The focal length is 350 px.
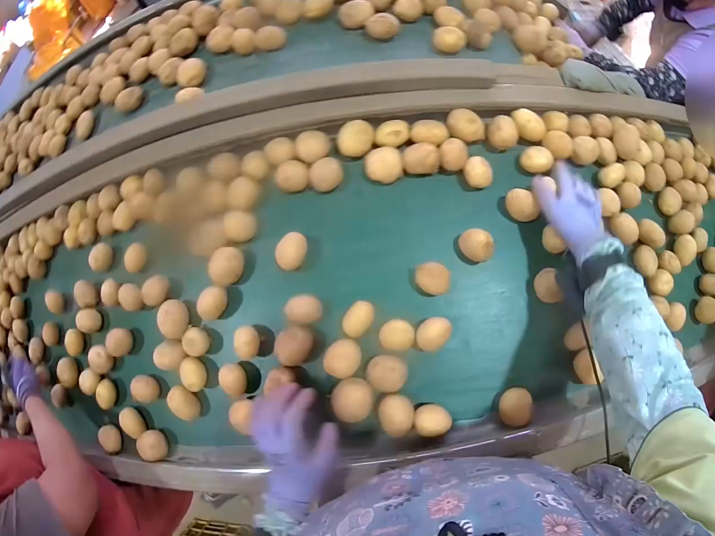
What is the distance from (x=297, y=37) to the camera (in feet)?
2.083

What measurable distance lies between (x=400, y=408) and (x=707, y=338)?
2.279ft

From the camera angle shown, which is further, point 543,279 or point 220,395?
point 220,395

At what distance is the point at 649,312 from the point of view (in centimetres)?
29.5

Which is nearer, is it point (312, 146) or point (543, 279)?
point (543, 279)

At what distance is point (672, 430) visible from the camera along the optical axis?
0.186m

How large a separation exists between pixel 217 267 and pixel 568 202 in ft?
1.737

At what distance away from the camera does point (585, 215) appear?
429mm

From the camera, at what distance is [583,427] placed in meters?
0.420

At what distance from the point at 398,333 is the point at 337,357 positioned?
0.092m

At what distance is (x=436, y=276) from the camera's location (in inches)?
19.27

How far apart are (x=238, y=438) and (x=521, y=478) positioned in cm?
48.2

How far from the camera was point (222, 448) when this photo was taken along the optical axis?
1.753 feet

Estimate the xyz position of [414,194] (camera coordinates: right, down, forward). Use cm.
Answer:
(9.3, -12.2, 57.2)

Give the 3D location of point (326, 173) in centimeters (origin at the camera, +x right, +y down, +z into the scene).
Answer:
(-5.0, -14.4, 53.3)

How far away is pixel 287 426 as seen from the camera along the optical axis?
15.33 inches

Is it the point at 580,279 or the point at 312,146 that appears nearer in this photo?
the point at 580,279

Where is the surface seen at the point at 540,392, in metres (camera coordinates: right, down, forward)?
(0.285, 0.199, 0.480)

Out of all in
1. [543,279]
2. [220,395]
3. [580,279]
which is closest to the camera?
[580,279]

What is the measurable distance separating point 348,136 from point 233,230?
235 mm

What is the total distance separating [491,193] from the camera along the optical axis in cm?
56.5

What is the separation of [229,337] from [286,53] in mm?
568

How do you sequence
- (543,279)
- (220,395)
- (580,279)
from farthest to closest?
(220,395) > (543,279) > (580,279)
